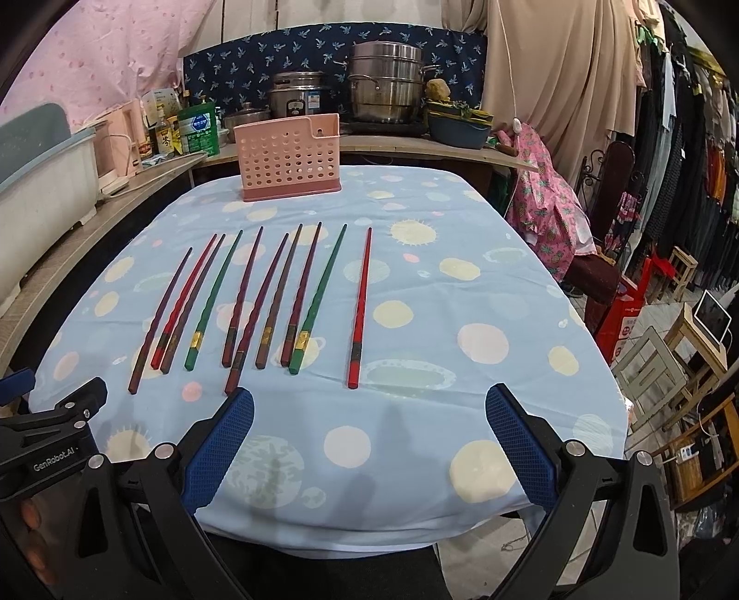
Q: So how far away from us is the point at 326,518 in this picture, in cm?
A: The depth is 13.5 cm.
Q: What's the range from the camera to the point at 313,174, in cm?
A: Around 46.7 cm.
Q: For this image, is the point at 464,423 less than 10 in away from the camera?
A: yes
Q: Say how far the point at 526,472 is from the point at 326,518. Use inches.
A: Straight line: 4.8 in.
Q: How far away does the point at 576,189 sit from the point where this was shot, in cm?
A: Around 108.7 cm.
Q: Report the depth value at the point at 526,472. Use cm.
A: Depth: 7.1 cm.
